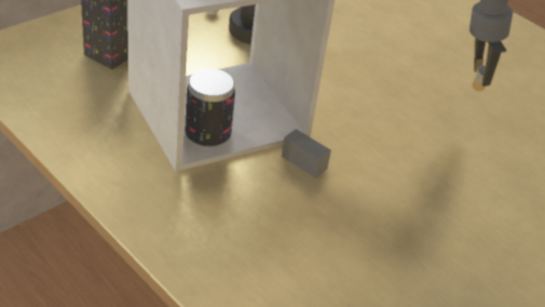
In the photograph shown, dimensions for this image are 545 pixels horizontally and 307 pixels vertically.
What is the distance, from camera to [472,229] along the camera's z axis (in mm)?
1339

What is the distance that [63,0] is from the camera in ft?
6.126

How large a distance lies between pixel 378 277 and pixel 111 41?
68.4 centimetres

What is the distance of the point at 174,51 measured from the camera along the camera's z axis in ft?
4.045

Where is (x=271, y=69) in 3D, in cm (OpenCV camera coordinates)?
(-0.2, -16.2, 153.3)

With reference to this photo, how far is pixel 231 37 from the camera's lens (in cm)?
170.1

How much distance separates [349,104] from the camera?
5.141 feet

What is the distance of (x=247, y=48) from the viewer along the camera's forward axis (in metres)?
1.677

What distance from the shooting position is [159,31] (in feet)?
4.192

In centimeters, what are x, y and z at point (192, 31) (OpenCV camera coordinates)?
(-17.1, -25.9, 170.0)

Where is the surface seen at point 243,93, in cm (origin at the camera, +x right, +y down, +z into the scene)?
(-5.6, -11.6, 153.8)

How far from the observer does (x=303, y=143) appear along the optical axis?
139.1cm

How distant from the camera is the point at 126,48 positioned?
1.575 m

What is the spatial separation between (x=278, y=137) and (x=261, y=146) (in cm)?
4.0

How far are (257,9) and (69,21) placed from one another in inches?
16.73
